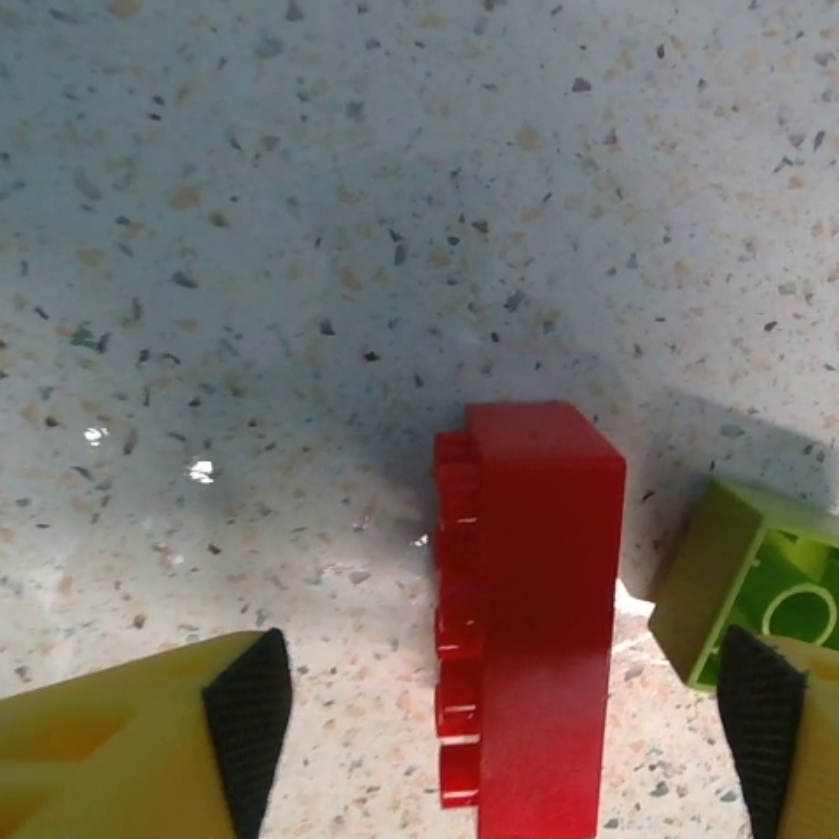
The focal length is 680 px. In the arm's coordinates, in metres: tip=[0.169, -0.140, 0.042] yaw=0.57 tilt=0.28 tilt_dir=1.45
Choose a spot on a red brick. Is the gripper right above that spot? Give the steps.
Red brick: at (523, 612)
Where the gripper would land: (503, 661)
Offset right in the picture: about 0.003 m
Offset up in the picture: about 0.007 m
Picture right, in the arm's axes = (cos(yaw), sin(yaw)) = (cos(0.57), sin(0.57)) = (0.842, 0.540)
Picture up, in the arm's axes = (-sin(yaw), cos(yaw)) = (-0.540, 0.842)
Move = offset right * picture right + offset up * picture up = 0.003 * (0.842, 0.540) + 0.007 * (-0.540, 0.842) = (-0.001, 0.008) m
Goal = tip + move = (0.169, -0.140) + (-0.001, 0.008) = (0.168, -0.132) m
Length of the move = sqrt((-0.001)^2 + 0.008^2) = 0.008 m
Lined up (within 0.02 m)? 0.008 < 0.02, so yes
